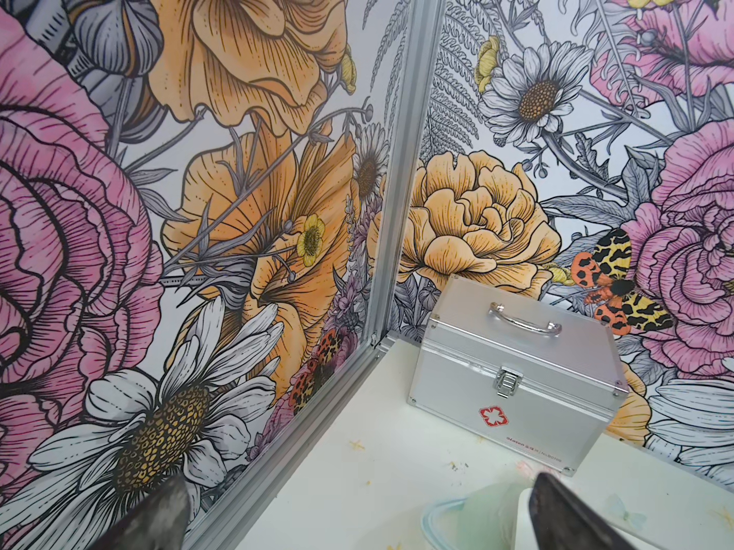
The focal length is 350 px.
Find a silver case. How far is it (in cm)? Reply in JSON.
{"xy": [517, 369], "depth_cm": 46.0}
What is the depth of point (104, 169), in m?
0.214
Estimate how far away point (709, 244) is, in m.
0.440
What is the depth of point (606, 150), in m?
0.456
